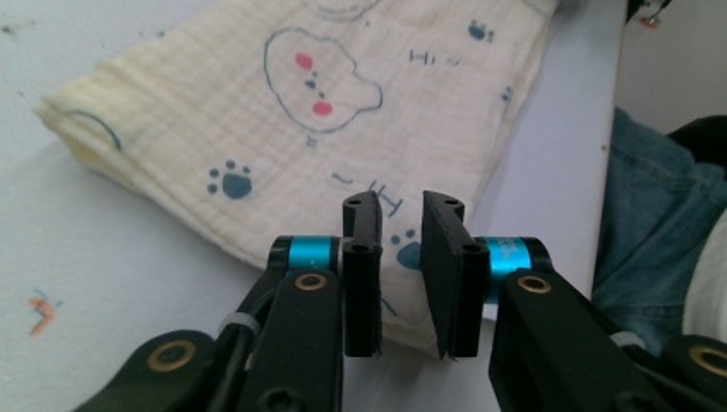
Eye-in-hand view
Which one's nearer, the spot at pixel (278, 254) or the spot at pixel (119, 320)?
Looking at the spot at pixel (278, 254) and the spot at pixel (119, 320), the camera sits closer to the spot at pixel (278, 254).

whether the spot at pixel (468, 21) is farther from the viewer than the spot at pixel (35, 222)
yes

Using depth, how far is the spot at pixel (119, 320) from the spot at pixel (278, 254), in inches?
The actual distance between the spot at pixel (119, 320) and the spot at pixel (278, 254) is close to 2.4 inches.

